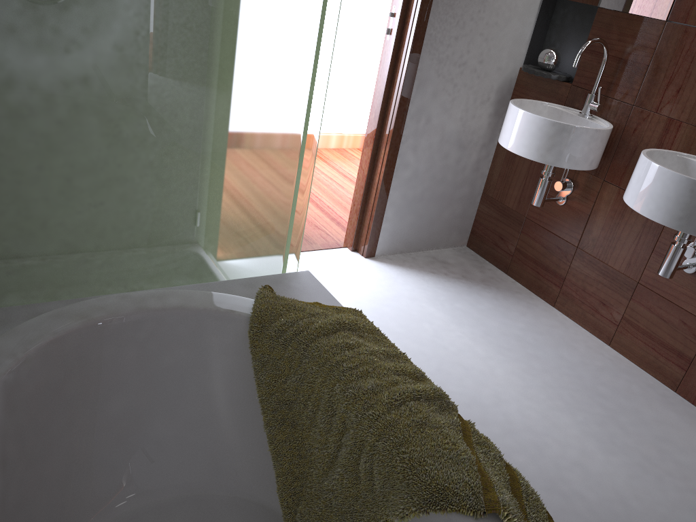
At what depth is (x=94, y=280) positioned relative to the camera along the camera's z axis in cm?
144

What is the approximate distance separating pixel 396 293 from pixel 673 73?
54.0 inches

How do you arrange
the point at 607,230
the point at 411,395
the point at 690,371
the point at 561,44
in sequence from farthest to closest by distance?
the point at 561,44, the point at 607,230, the point at 690,371, the point at 411,395

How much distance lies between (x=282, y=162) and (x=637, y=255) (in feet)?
5.33

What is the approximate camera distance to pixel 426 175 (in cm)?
287

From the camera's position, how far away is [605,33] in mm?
2460

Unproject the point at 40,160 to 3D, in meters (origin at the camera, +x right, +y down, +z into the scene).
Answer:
(-0.64, -0.21, 1.25)

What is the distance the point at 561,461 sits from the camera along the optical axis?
1.89 meters

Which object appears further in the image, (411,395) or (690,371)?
(690,371)

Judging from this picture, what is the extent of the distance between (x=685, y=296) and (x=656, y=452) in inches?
24.7

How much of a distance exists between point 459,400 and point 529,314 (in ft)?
2.67

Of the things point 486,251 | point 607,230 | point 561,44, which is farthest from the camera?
point 486,251

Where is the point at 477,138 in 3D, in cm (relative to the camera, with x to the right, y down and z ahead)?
(63, -60, 292)

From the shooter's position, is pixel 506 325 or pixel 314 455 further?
pixel 506 325

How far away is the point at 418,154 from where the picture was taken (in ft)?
9.12

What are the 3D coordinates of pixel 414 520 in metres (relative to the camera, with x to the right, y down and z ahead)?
(0.12, 0.47, 1.10)

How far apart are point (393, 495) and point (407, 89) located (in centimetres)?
188

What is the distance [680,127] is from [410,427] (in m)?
1.77

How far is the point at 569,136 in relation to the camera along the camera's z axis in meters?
2.27

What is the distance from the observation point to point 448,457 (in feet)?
3.59

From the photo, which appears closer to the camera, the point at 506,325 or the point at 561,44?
the point at 506,325

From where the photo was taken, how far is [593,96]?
97.1 inches

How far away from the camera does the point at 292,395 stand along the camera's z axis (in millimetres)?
1345
